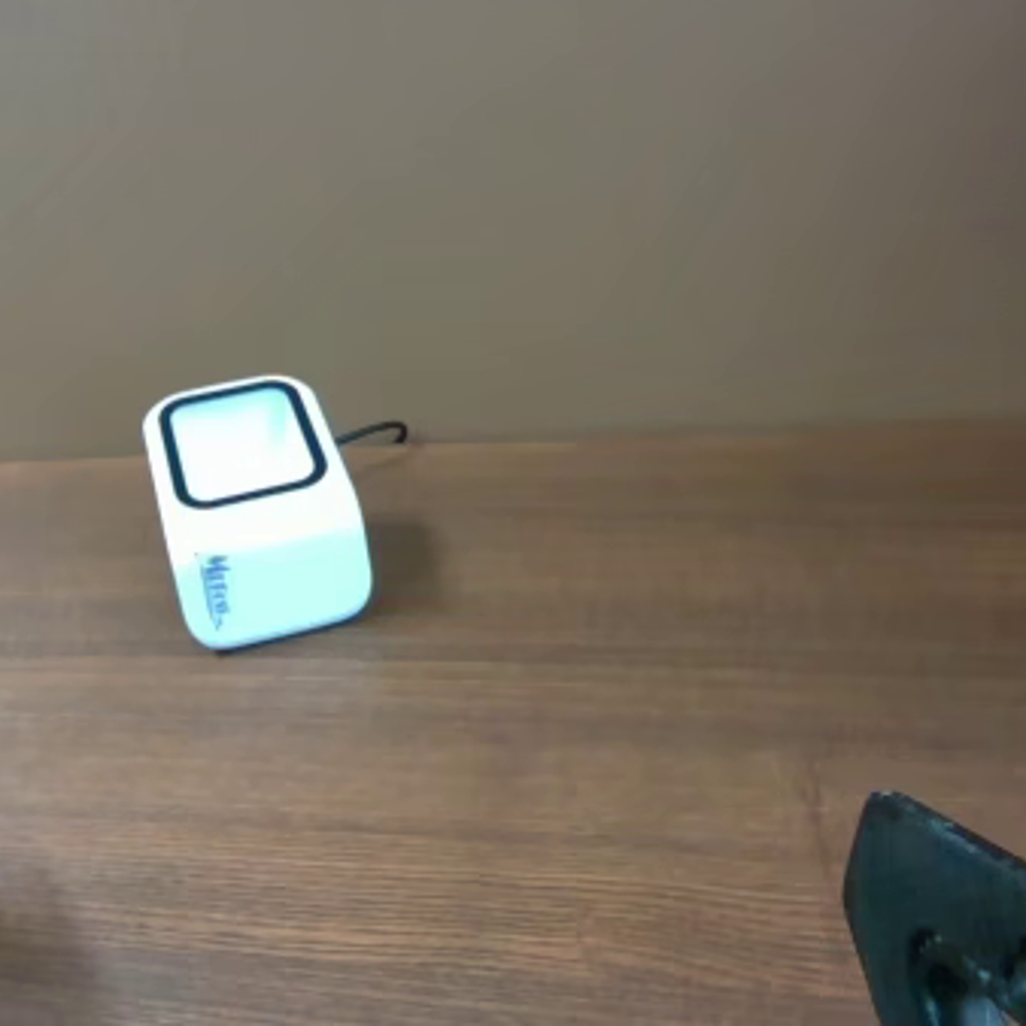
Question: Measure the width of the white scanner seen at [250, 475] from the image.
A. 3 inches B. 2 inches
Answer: A. 3 inches

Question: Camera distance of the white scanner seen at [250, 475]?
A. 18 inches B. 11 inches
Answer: A. 18 inches

